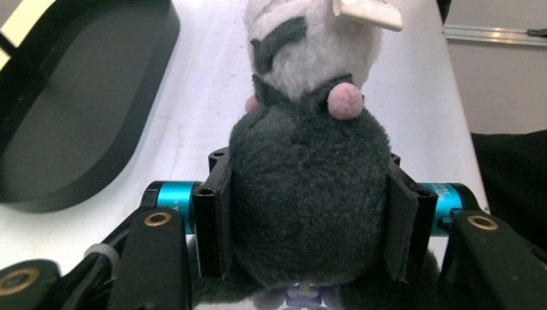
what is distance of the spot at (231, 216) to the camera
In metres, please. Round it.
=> 0.07 metres
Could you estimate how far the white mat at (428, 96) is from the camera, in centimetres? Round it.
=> 28 centimetres
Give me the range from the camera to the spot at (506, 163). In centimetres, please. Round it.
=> 35 centimetres
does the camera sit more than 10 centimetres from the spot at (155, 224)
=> no
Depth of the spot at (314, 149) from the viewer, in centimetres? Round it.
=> 7 centimetres
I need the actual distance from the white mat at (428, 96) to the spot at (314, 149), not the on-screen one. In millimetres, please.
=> 257 millimetres
